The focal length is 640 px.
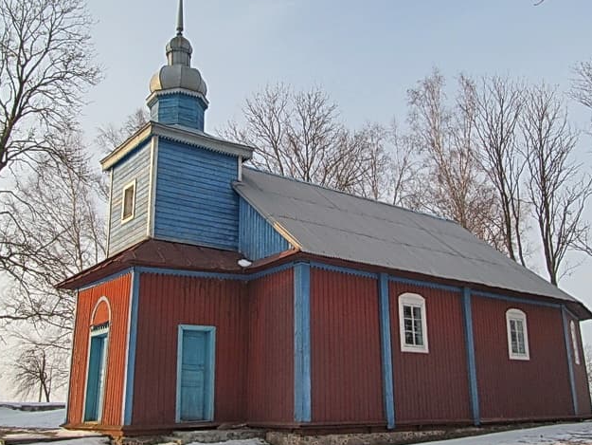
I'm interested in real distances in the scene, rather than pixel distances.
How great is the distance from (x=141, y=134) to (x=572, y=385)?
13.5m

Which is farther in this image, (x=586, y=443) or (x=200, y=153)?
(x=200, y=153)

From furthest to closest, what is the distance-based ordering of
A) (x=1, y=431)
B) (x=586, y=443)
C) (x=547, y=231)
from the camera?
(x=547, y=231)
(x=1, y=431)
(x=586, y=443)

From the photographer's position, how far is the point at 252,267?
1318 cm

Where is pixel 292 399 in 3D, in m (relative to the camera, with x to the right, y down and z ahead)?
(-0.07, 3.26, 11.89)

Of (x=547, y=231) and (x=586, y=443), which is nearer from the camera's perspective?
(x=586, y=443)

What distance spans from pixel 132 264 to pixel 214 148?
12.8 feet

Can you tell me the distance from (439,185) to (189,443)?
1914 centimetres

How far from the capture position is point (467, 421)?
48.1 feet

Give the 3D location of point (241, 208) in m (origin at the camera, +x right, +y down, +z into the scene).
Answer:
(-1.26, -0.33, 14.70)

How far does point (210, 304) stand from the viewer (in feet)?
43.1

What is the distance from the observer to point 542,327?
1793cm

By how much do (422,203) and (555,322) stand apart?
1099 cm

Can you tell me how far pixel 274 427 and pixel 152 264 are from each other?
3.82m

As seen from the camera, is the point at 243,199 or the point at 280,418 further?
the point at 243,199

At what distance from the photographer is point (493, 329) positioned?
16.2 metres

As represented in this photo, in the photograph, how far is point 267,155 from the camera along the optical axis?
28159mm

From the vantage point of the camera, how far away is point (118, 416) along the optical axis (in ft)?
38.1

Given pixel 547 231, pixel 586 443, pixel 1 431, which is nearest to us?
pixel 586 443

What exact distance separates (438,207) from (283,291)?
16663 mm

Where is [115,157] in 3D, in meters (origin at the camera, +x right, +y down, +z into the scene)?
(-4.39, -1.59, 15.55)

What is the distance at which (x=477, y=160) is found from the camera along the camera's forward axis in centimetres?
2744

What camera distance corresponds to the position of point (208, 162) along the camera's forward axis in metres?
14.7
